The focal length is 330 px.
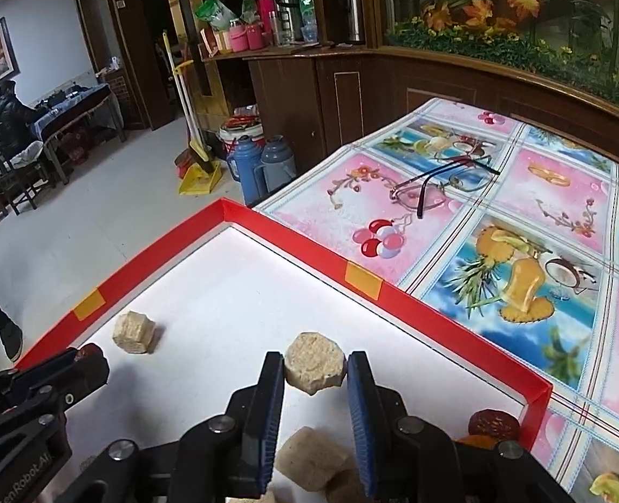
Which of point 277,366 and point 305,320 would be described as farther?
point 305,320

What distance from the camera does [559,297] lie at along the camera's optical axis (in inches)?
7.41

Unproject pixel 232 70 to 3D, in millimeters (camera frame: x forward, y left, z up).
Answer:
(1693, 444, 1055)

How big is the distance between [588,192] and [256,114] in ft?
5.662

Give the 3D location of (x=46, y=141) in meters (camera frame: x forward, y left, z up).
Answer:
(2.301, 2.495, 1.113)

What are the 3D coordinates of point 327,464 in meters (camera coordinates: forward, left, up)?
(0.114, -0.007, -0.085)

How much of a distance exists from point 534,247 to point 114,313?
33.0cm

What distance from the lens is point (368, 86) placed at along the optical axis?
3.953 feet

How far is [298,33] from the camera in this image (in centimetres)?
132.1

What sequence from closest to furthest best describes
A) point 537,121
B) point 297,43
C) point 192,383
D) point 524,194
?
point 192,383 → point 524,194 → point 537,121 → point 297,43

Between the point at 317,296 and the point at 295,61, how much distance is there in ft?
4.172

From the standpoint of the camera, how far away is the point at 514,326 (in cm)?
18.0

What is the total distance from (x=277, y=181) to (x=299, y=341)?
1.409 m

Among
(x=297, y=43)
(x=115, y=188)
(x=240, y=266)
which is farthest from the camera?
(x=115, y=188)

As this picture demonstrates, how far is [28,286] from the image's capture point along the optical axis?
1.552 m

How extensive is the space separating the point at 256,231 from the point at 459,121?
323mm

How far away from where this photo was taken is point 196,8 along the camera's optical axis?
1.403 meters

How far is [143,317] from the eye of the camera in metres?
0.182

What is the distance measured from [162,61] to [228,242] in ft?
12.553

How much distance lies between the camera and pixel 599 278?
7.59 inches

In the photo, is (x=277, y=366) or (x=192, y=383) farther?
(x=192, y=383)

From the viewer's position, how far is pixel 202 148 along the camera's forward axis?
1901 mm

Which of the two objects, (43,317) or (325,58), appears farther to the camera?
(43,317)
